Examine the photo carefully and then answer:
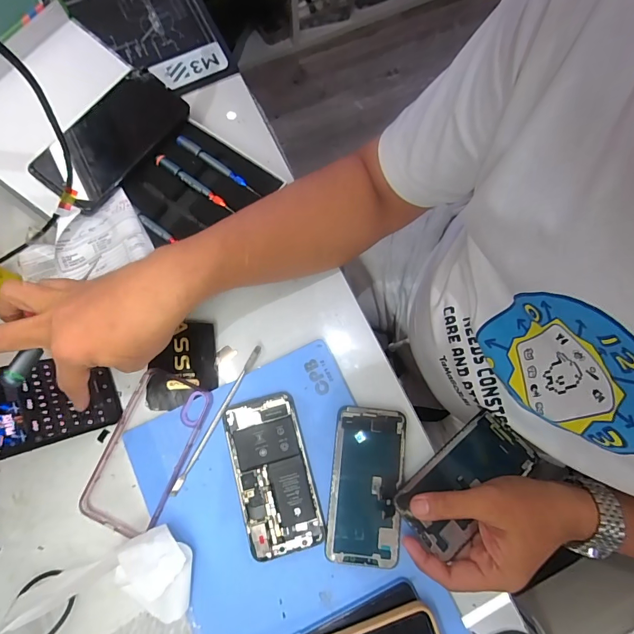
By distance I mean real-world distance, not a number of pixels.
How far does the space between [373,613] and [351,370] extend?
21.7 cm

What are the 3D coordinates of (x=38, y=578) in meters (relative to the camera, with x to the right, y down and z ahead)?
(-0.253, 0.238, 0.345)

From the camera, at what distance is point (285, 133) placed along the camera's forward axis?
135.9 centimetres

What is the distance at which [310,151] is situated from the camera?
1.359 meters

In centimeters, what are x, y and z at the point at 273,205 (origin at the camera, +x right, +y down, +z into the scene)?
(-3.9, -10.1, 34.3)

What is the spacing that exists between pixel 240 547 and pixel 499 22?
0.466 metres

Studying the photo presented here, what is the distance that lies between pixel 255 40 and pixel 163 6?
3.519 ft

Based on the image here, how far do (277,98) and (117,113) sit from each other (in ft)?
3.740

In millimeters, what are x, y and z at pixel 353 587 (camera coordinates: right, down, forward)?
(33, 248, 348)

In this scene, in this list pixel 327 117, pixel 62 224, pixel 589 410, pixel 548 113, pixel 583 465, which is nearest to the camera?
pixel 548 113

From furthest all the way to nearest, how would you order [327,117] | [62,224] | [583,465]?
[327,117] → [62,224] → [583,465]

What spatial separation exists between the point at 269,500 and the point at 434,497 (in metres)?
0.151

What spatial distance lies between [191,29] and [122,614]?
26.34 inches

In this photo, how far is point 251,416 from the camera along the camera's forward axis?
1.227ft

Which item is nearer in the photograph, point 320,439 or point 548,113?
point 548,113

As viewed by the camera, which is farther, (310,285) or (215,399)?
(310,285)

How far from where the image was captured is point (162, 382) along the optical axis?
0.393m

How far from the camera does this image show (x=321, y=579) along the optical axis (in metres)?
0.348

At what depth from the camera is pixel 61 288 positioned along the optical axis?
312 millimetres

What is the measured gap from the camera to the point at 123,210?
1.309 feet

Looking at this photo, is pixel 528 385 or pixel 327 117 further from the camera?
pixel 327 117

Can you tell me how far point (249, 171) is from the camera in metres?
0.421

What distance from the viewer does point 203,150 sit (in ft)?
1.398
